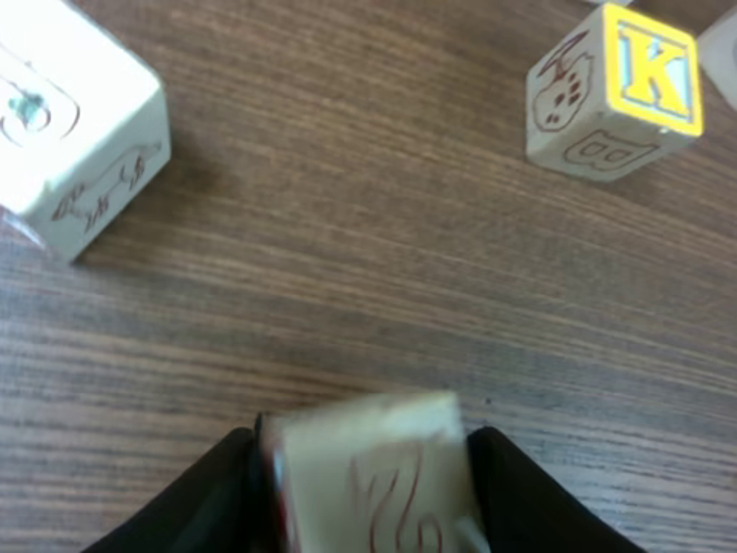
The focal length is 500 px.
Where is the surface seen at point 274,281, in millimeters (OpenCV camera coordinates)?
(-21, 1, 111)

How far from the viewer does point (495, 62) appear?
0.483 feet

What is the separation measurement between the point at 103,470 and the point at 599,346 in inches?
4.87

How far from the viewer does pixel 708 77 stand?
0.176m

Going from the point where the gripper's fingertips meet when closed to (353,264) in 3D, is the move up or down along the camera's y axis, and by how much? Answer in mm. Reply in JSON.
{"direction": "up", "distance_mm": 37}

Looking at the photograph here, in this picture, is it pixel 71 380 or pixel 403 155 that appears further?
pixel 403 155

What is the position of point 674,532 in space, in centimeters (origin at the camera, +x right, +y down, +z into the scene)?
(8.3, 6.9, 13.3)

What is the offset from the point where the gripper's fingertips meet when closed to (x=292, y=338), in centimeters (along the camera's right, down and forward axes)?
(-1.6, -2.0, 1.5)

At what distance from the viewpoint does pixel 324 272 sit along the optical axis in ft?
0.380

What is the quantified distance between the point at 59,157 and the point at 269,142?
50mm

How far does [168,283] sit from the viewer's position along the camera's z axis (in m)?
0.104

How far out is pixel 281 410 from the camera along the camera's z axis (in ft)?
0.348

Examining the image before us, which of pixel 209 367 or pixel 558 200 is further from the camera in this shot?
pixel 558 200

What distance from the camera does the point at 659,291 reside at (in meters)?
0.150

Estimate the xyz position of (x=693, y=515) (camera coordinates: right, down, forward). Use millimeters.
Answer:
(90, 66, 136)

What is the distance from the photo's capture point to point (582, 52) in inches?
4.99

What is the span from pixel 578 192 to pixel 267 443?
0.114 meters

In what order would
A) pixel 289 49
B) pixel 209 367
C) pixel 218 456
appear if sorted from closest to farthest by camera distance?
pixel 218 456 < pixel 209 367 < pixel 289 49

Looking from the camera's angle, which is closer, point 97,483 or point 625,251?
point 97,483

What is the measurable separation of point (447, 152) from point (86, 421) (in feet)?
0.343

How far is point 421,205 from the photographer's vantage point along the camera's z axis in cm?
12.8

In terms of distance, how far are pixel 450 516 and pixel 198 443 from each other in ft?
0.168

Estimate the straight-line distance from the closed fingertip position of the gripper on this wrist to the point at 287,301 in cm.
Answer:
3.7

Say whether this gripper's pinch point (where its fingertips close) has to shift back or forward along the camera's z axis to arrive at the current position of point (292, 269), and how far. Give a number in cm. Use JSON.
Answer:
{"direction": "forward", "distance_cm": 1.8}

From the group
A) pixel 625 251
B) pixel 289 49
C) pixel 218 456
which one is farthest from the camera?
pixel 625 251

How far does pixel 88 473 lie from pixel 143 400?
0.052 feet

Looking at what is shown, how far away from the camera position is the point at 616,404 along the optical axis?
0.444 feet
